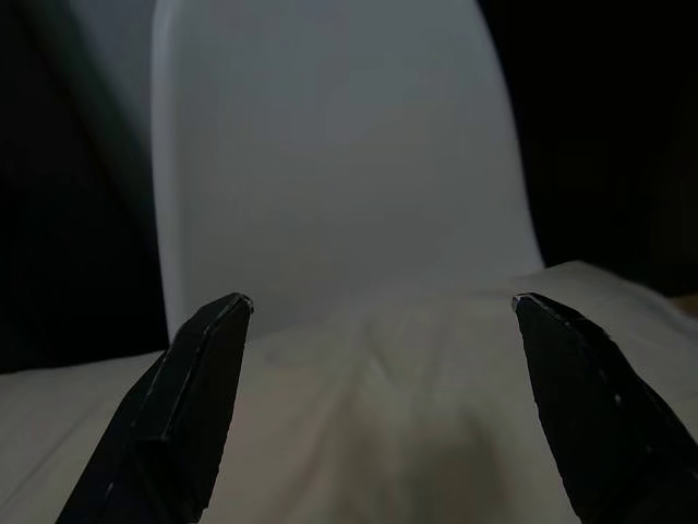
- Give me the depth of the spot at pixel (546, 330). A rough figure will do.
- 10 cm
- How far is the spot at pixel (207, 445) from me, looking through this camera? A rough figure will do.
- 8 cm
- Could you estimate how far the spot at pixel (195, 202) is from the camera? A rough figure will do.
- 38 cm
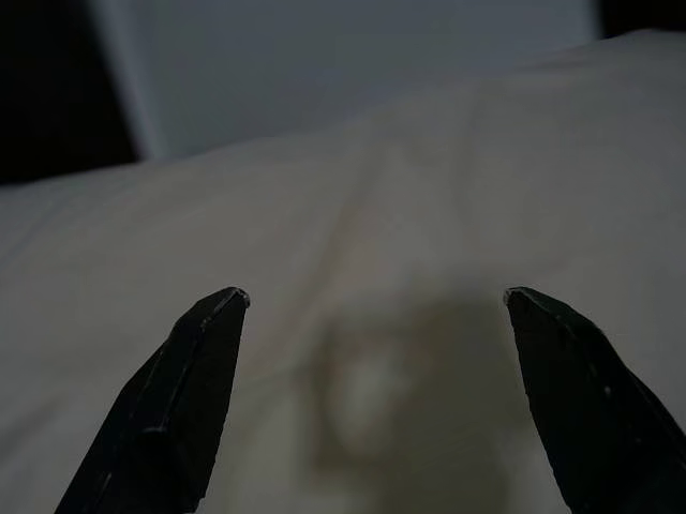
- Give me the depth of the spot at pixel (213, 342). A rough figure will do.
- 9 cm
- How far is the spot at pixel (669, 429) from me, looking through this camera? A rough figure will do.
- 6 cm
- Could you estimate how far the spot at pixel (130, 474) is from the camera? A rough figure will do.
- 6 cm
